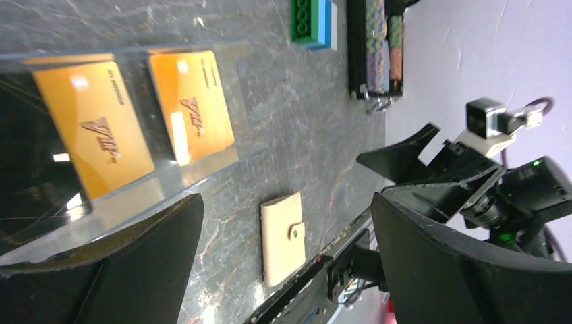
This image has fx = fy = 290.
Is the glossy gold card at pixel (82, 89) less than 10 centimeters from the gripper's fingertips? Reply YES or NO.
NO
